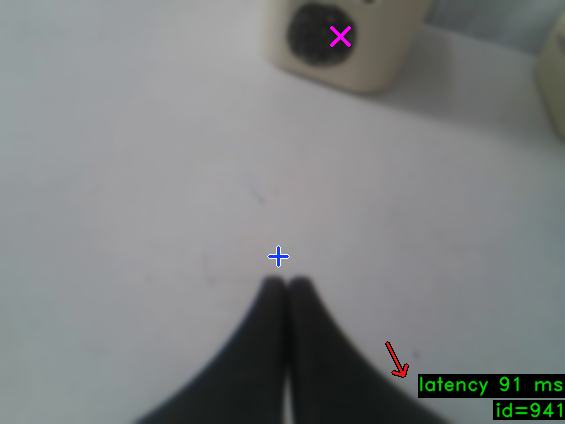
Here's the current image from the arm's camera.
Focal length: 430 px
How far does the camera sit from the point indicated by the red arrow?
24.6 centimeters
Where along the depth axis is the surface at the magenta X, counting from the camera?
42.3 centimeters
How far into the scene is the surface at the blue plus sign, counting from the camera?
28.8 centimeters
